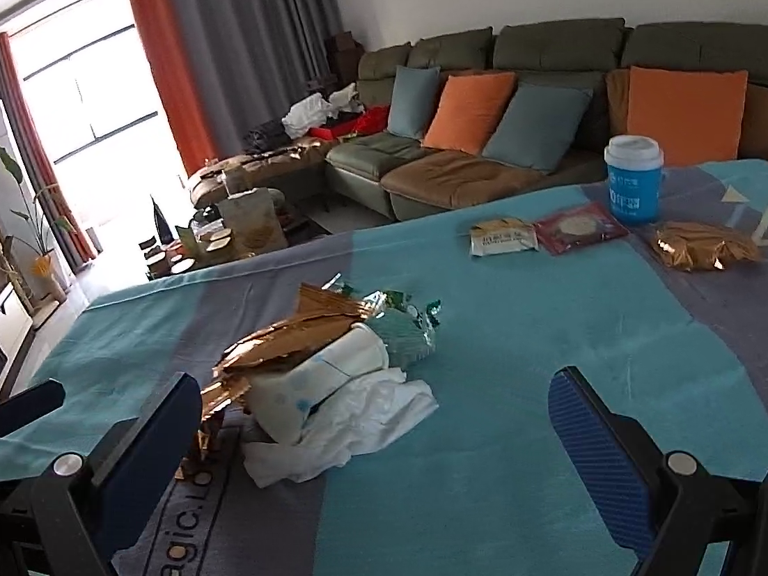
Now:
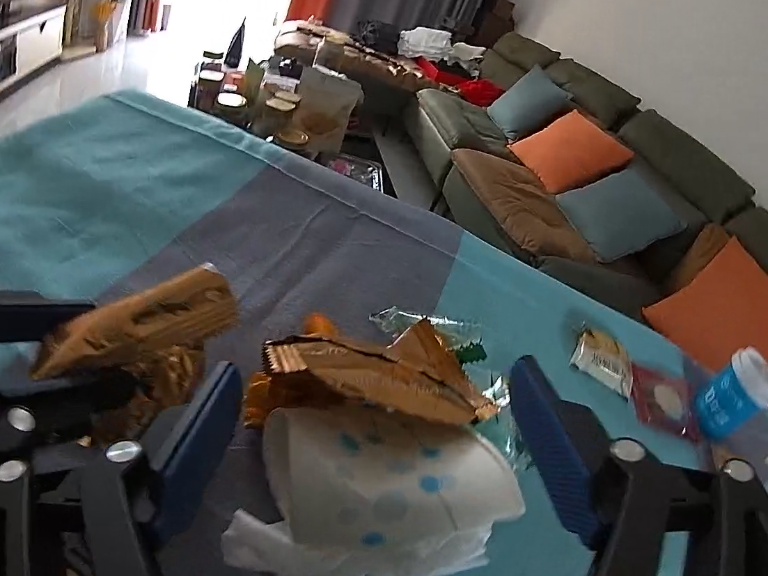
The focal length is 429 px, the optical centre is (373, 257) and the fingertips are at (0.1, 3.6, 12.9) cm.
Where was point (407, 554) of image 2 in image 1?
[350, 416]
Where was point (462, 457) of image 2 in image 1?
[340, 339]
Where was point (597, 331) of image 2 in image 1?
[484, 222]
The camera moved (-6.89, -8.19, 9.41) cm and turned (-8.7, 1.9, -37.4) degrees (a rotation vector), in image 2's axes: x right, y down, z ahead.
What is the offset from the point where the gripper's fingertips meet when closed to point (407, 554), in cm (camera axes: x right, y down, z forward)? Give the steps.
In image 1: (350, 416)
Lens distortion: too large to triangulate
Estimated depth ≈ 12.2 cm
Right of the camera ≈ 1.2 cm
Down from the camera ≈ 10.3 cm
Offset = (right, down, depth) − fingertips = (1.2, 10.3, 12.2) − (0.1, 3.6, 12.9) = (1.1, 6.7, -0.7) cm
Between the fingers? no
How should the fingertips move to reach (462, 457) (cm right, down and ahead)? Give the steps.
In image 1: (340, 339)
Lens distortion: too large to triangulate
Estimated depth ≈ 13.2 cm
Right of the camera ≈ 3.0 cm
Down from the camera ≈ 6.8 cm
Offset = (right, down, depth) − fingertips = (3.0, 6.8, 13.2) − (0.1, 3.6, 12.9) = (2.9, 3.2, 0.3) cm
Between the fingers? no
